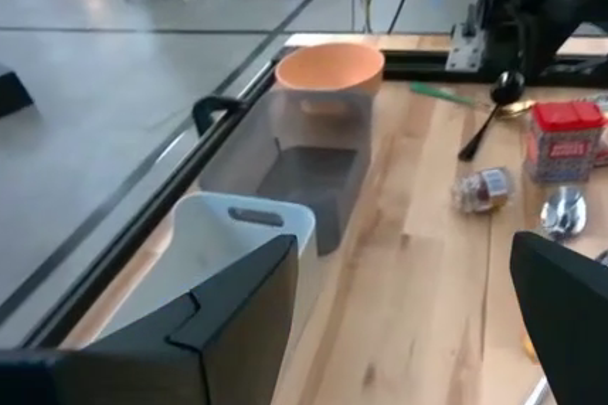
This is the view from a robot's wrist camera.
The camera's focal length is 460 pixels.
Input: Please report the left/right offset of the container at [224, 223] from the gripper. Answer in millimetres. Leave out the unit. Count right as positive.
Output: -142
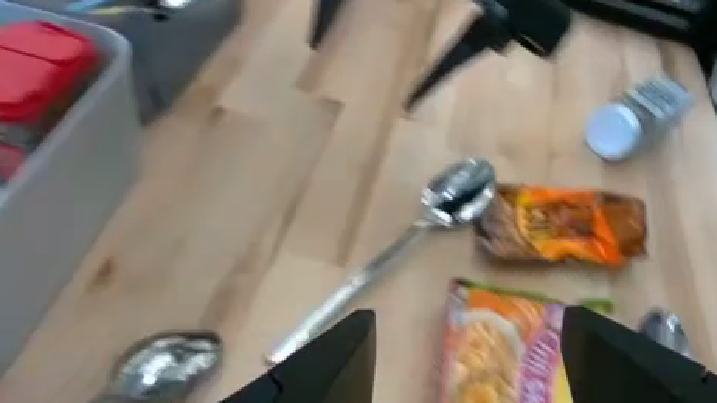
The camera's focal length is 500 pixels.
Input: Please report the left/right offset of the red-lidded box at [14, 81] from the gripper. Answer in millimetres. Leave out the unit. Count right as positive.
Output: -205
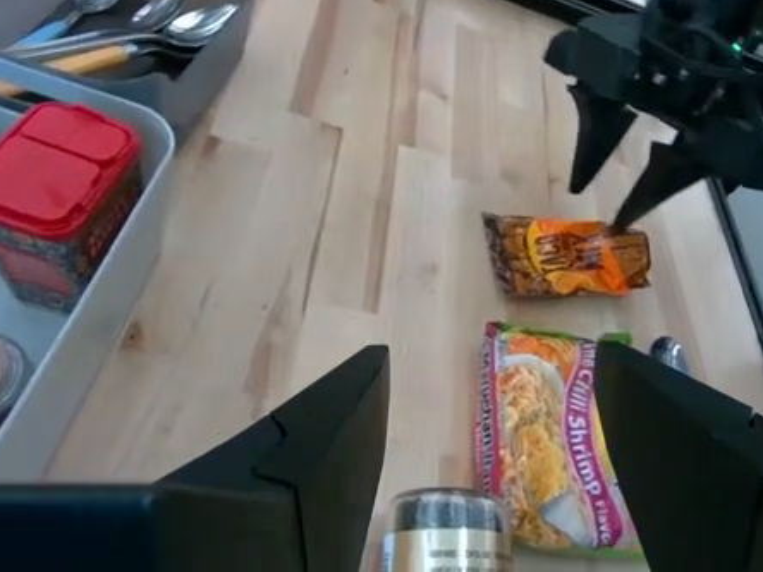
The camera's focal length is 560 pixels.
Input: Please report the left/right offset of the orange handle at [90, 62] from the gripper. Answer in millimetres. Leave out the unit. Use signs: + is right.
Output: -226
